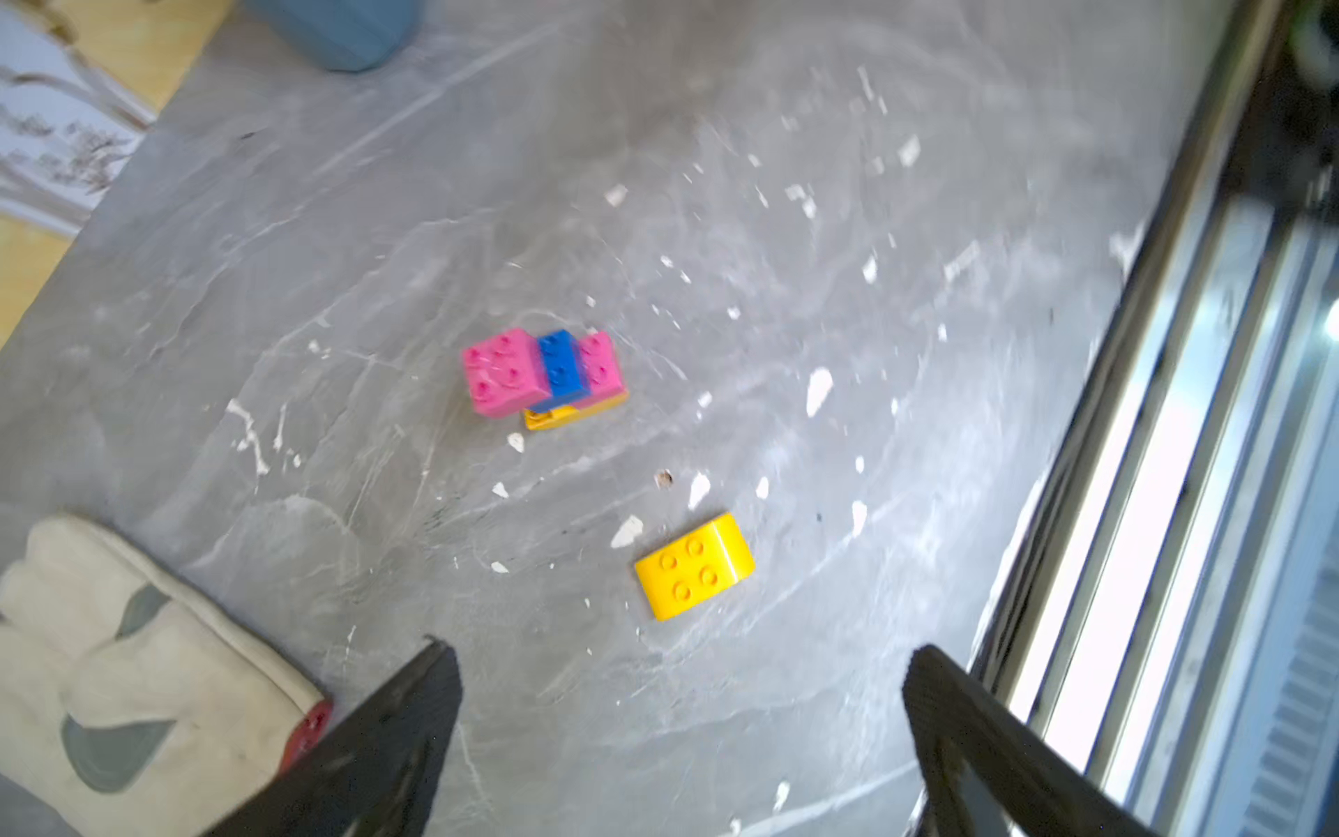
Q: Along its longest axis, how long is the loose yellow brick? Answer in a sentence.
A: The span of the loose yellow brick along its longest direction is 6.2cm.
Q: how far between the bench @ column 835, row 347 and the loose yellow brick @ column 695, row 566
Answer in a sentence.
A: The distance of the bench from the loose yellow brick is about 14.6cm.
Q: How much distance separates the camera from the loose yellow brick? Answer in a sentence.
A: The distance between the lens and the loose yellow brick is 25.5cm.
